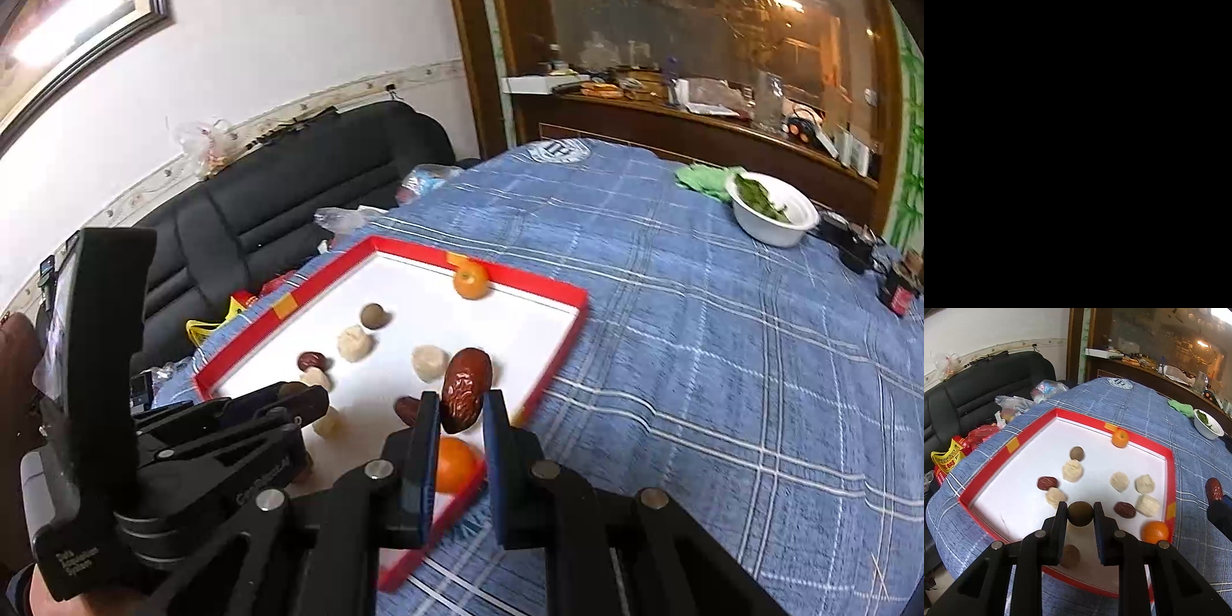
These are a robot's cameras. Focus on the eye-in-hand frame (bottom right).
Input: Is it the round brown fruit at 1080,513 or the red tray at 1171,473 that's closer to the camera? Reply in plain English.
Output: Out of the round brown fruit at 1080,513 and the red tray at 1171,473, closest to the camera is the round brown fruit.
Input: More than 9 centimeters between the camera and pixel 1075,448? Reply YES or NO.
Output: YES
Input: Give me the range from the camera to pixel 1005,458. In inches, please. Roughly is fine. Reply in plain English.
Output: The depth of pixel 1005,458 is 8 inches.
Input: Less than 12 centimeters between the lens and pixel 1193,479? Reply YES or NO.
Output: NO
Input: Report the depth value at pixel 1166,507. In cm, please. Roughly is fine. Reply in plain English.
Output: The depth of pixel 1166,507 is 17 centimeters.
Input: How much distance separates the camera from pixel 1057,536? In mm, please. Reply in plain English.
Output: The distance between the lens and pixel 1057,536 is 76 millimeters.
